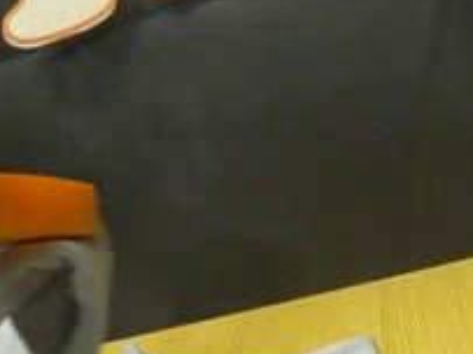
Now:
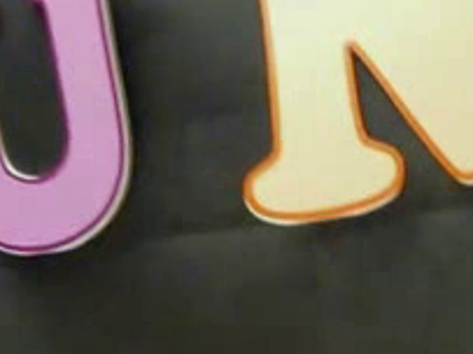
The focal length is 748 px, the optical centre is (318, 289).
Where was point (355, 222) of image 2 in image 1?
[85, 37]
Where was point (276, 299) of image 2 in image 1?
[35, 108]
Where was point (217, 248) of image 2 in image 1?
out of view
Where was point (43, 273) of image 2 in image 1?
out of view
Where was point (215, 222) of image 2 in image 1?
out of view
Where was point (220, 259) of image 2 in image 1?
out of view
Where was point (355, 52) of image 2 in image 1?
out of view
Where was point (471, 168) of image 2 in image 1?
out of view
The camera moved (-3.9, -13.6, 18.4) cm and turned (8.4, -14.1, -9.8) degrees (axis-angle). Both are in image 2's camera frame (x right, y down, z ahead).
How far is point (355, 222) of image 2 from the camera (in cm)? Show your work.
Same point in image 1: (85, 37)
Lens distortion: too large to triangulate
Depth by eye ≈ 54.8 cm
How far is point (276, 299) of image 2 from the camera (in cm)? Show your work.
Same point in image 1: (35, 108)
Lens distortion: too large to triangulate
Depth by eye ≈ 57.6 cm
